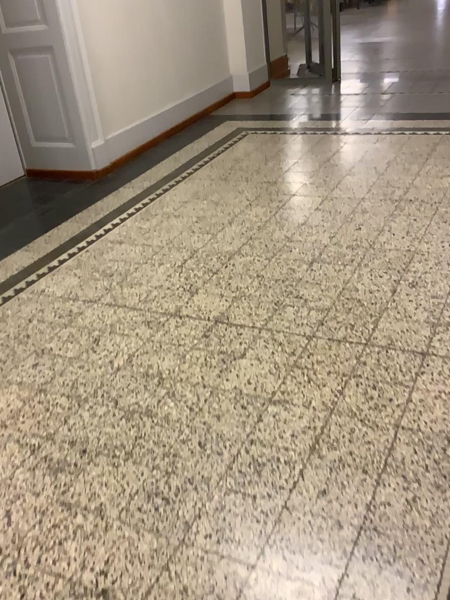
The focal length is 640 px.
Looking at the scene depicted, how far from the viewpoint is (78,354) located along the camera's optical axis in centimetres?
247

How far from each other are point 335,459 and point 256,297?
103 cm

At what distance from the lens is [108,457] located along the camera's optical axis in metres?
1.92

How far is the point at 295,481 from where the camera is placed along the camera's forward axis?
5.78ft

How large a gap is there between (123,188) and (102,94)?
30.3 inches

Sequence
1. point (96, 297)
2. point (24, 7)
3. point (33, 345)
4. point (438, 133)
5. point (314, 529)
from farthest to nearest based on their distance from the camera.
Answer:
1. point (438, 133)
2. point (24, 7)
3. point (96, 297)
4. point (33, 345)
5. point (314, 529)

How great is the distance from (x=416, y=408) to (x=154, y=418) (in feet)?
2.71

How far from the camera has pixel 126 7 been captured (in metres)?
4.66

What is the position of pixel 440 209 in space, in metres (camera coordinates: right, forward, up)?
(1.12, 3.36, 0.47)

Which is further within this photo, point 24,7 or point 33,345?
point 24,7

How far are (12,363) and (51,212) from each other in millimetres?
1746

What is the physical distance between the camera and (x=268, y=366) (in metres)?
2.26

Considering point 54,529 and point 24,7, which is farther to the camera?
point 24,7

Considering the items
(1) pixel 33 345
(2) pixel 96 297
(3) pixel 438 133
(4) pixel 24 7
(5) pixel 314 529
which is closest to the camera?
(5) pixel 314 529

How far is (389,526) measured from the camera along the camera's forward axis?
5.22 ft

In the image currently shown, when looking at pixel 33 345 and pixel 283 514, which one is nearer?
pixel 283 514

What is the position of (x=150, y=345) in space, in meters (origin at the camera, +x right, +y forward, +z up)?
(-0.29, 2.47, -0.17)

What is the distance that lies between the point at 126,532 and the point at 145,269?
1.62m

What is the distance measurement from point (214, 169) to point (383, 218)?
4.72ft

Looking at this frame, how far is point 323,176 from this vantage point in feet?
13.2

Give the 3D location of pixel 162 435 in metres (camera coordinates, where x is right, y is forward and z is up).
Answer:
(-0.19, 1.99, -0.42)

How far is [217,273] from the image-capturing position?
2.97m

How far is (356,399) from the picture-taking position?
2047 mm
